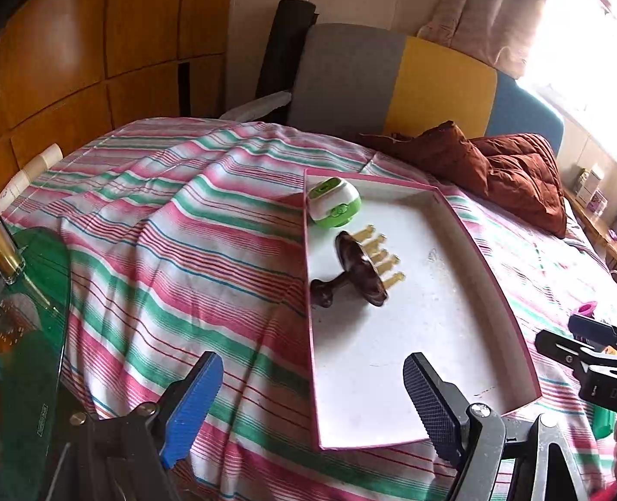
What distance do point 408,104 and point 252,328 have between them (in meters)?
0.953

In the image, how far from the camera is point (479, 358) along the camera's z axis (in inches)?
7.11

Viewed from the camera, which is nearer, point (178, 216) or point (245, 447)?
point (245, 447)

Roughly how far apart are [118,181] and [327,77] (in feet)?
2.755

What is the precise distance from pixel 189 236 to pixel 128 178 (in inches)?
8.04

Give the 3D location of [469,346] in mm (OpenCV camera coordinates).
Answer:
(142, 80, 189)

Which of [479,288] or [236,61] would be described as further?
[236,61]

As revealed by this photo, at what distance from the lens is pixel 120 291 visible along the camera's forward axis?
0.193 metres

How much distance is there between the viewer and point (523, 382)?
0.484 feet

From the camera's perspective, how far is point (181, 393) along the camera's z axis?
0.242 feet

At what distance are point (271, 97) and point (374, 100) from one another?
371 mm

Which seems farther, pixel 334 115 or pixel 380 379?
pixel 334 115

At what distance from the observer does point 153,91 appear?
772 mm

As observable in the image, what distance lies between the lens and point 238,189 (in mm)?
332

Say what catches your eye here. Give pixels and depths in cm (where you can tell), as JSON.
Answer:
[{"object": "green glass side table", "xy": [17, 347]}, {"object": "pink-rimmed white tray", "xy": [444, 325], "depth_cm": 20.4}, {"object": "brown quilt", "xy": [500, 170], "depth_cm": 44.8}]

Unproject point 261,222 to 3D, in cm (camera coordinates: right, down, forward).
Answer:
(-5.0, -3.0, 28.3)

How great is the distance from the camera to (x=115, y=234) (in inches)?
9.98

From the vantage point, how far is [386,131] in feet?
2.931
